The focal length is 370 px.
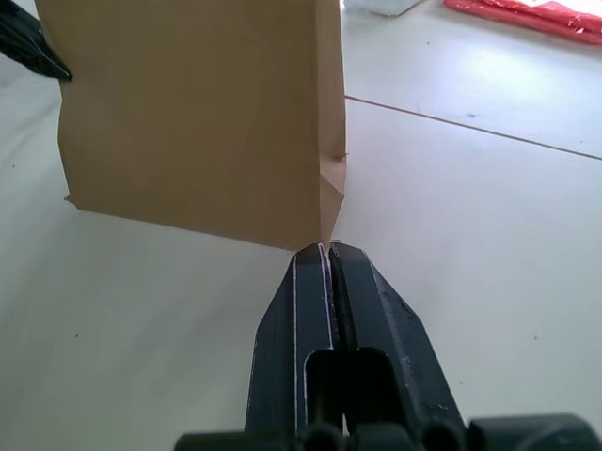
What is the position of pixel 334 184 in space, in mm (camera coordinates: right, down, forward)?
(23, -24, 219)

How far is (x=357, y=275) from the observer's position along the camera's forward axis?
7.4cm

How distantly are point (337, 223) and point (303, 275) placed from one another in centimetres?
15.9

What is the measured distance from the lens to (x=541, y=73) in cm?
36.3

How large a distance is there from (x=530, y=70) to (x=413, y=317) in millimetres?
406

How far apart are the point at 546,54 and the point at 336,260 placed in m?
0.44

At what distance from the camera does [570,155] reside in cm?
29.1

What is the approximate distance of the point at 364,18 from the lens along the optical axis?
17.32 inches

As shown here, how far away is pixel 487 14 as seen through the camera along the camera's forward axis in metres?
0.43

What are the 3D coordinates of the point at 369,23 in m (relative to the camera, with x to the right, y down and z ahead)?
(0.086, -0.237, 0.431)

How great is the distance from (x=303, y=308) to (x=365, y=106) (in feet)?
0.96

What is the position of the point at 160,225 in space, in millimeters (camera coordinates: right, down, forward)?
(-92, 0, 251)

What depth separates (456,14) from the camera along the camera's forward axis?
1.442 feet

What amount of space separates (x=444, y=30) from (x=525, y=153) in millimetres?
208

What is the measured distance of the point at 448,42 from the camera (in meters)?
0.40

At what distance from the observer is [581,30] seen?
0.39 metres

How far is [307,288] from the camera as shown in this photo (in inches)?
2.85
